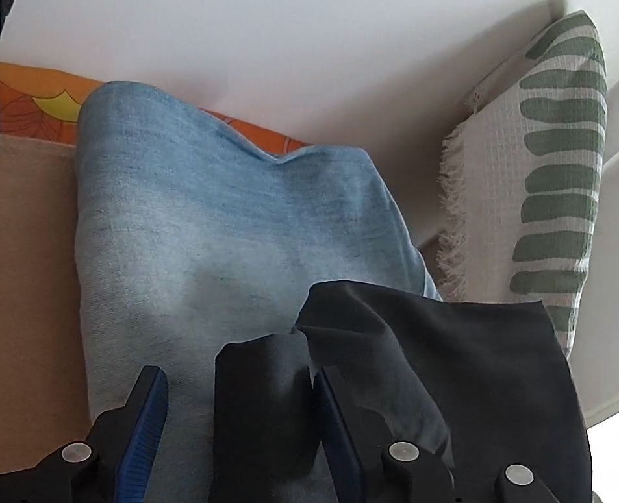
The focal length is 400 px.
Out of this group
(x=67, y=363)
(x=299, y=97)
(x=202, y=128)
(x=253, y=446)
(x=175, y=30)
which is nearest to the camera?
(x=253, y=446)

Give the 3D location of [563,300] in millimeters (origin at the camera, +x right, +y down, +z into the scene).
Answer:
(297, 52, 392)

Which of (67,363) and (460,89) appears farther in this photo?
(460,89)

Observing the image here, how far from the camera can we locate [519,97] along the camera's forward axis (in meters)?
0.39

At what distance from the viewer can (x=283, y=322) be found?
170mm

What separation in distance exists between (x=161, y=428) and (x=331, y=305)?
8.0 cm

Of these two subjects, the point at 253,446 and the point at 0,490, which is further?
the point at 253,446

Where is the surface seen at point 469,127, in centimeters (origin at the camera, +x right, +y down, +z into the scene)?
(19.6, -14.7, 43.6)

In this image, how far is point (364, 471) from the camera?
0.07m

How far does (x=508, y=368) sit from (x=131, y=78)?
30.2cm

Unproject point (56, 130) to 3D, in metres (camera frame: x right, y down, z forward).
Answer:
(-0.138, -0.071, 0.184)

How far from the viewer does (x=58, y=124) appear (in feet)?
0.61

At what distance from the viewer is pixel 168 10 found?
21.8cm

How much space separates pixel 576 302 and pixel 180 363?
45.0 cm

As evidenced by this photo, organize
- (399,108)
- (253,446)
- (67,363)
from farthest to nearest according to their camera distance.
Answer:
1. (399,108)
2. (67,363)
3. (253,446)

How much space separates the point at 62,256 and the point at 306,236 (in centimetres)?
12.8

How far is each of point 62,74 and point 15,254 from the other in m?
0.15

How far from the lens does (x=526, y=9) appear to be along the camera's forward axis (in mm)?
357

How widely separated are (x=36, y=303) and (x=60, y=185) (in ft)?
0.21

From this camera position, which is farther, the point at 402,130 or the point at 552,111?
the point at 402,130

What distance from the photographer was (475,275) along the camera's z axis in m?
0.43

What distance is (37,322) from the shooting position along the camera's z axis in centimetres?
12.0

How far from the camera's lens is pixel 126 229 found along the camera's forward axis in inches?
5.00
